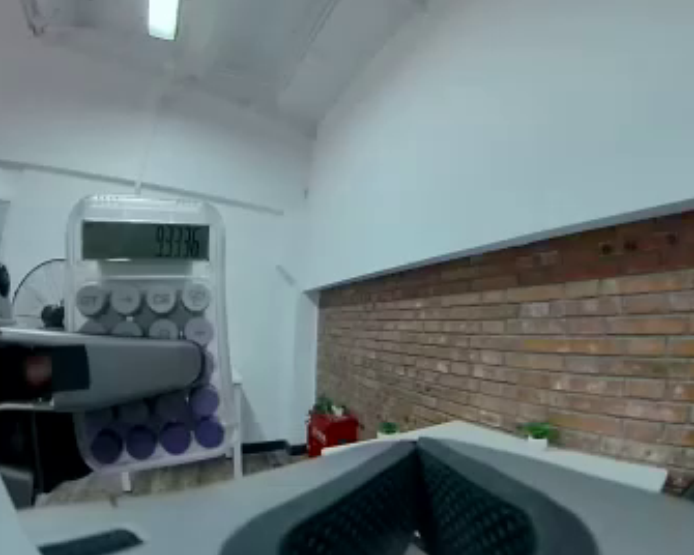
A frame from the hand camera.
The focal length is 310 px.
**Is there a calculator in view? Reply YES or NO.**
YES

